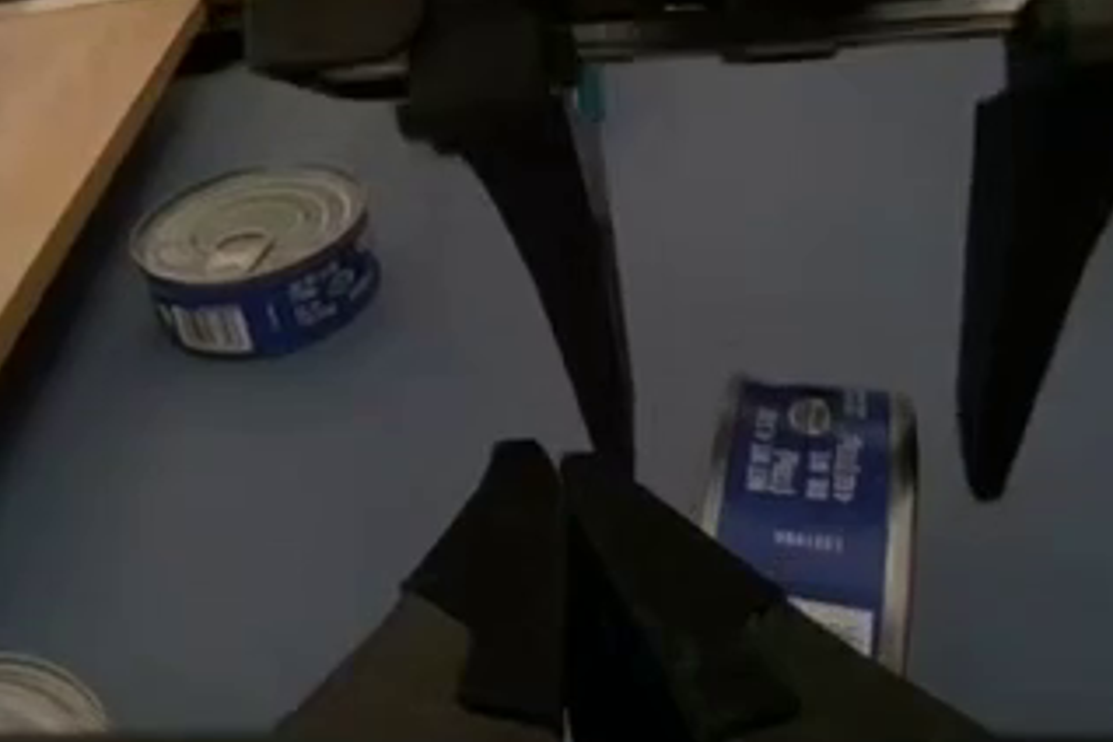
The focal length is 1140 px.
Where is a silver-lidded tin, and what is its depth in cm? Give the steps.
Pixel: (250, 250)
Edge pixels: (151, 285), (367, 241)
Apparent span = √((367 − 151)² + (285 − 241)²) = 220 px
Real span ≈ 7.5 cm
Distance from the camera = focal length × real span ÷ apparent span = 1140 × 7.5 ÷ 220 = 38.9 cm
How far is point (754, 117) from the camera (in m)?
0.484
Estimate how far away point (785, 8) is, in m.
0.183
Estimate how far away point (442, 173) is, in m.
0.482
